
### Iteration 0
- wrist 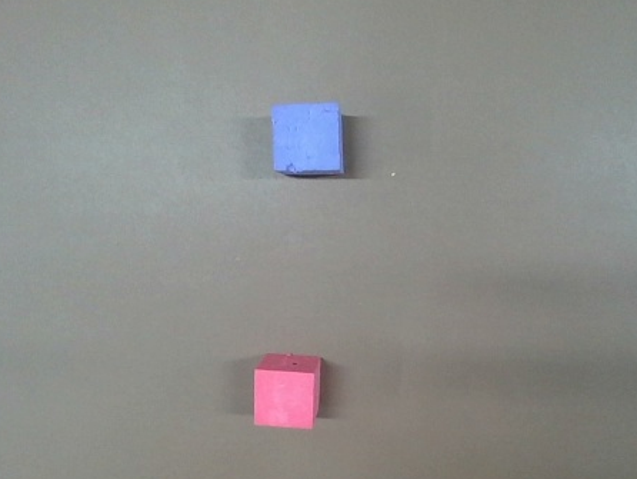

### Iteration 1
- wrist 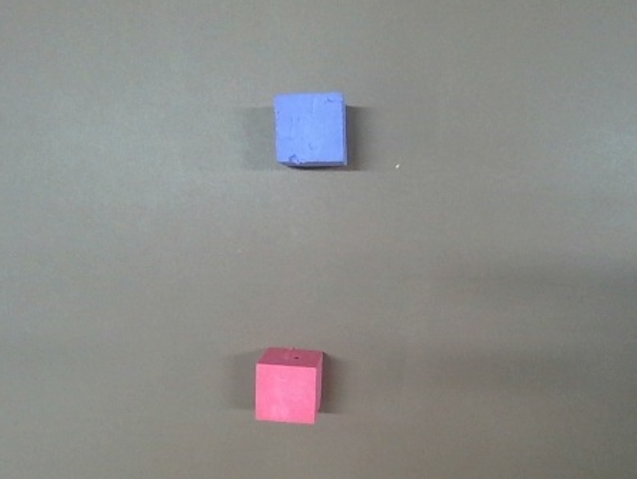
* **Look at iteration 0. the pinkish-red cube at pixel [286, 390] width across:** 6.6 cm
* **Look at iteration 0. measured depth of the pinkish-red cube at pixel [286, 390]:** 55.2 cm
